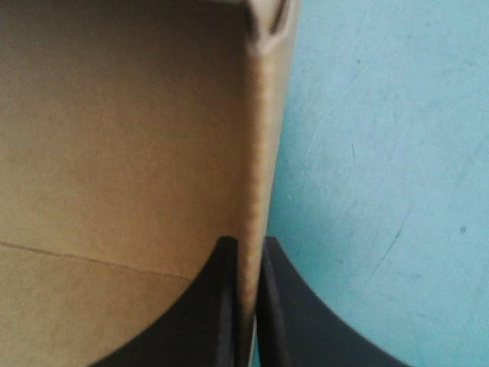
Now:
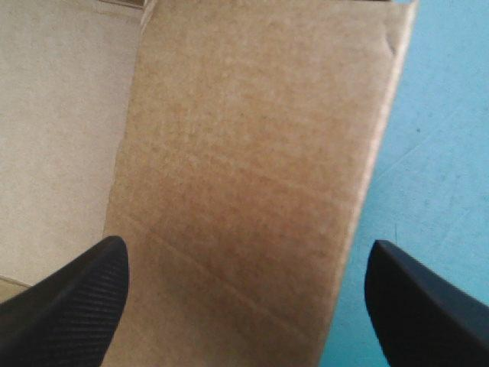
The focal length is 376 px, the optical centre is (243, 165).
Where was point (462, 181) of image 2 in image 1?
[401, 99]
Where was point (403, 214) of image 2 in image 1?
[356, 134]
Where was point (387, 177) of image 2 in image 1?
[339, 104]
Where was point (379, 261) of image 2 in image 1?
on the gripper
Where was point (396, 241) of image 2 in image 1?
[354, 159]
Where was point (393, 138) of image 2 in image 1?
[339, 70]
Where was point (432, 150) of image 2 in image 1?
[372, 76]
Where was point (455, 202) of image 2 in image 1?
[398, 118]
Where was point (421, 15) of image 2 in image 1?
out of view
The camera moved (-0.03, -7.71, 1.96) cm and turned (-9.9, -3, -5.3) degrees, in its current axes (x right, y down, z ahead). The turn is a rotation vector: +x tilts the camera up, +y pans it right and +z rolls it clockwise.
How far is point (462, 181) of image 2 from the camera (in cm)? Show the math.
Match in image 1: (401, 99)
Lens distortion: small
Without the rotation = (401, 99) rotated by (9.9, 3, 5.3) degrees = (441, 44)
Disparity in y = 44 - 181 = -137 px
Pixels from centre = 44 - 165 = -121 px
Depth = (focal length * move down - pixels from centre * move ahead) / disparity = (376 * (-7.71) - (-121) * 1.96) / (-137) = (-2898.96 - (-237.16)) / (-137) = -2661.8 / (-137) = 19.4 cm
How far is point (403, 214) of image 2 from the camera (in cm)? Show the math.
Match in image 1: (356, 134)
Lens distortion: small
Without the rotation = (356, 134) rotated by (9.9, 3, 5.3) degrees = (387, 78)
Disparity in y = 78 - 214 = -136 px
Pixels from centre = 78 - 165 = -87 px
Depth = (focal length * move down - pixels from centre * move ahead) / disparity = (376 * (-7.71) - (-87) * 1.96) / (-136) = (-2898.96 - (-170.52)) / (-136) = -2728.44 / (-136) = 20.1 cm
